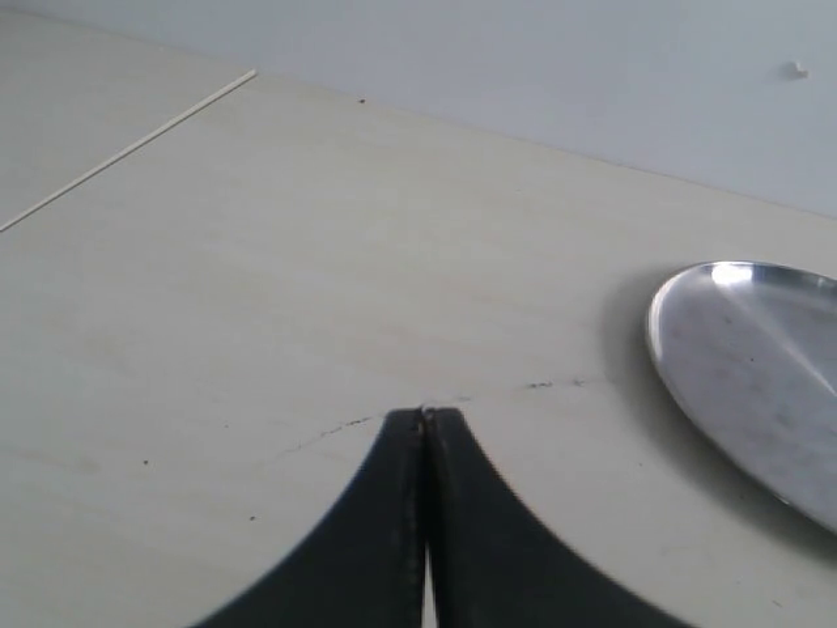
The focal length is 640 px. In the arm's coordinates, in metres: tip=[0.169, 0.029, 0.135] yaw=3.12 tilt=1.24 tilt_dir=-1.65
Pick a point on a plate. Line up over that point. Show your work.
Plate: pixel (759, 380)
Where the gripper would land: below the image
Offset right in the image ≈ 0.250 m
Offset up in the image ≈ 0.207 m
Image right, in the arm's axes = (cos(yaw), sin(yaw)) = (cos(3.12), sin(3.12)) = (-1.000, 0.022)
Image up, in the arm's axes = (-sin(yaw), cos(yaw)) = (-0.022, -1.000)
Move = offset right * image right + offset up * image up = 0.250 * (-1.000, 0.022) + 0.207 * (-0.022, -1.000) = (-0.255, -0.201) m
Target = tip + move = (0.169, 0.029) + (-0.255, -0.201) = (-0.086, -0.172) m
Length of the move = sqrt((-0.255)^2 + (-0.201)^2) = 0.325 m
Lined up to begin with (within 0.02 m)? 0.325 >= 0.02, so no
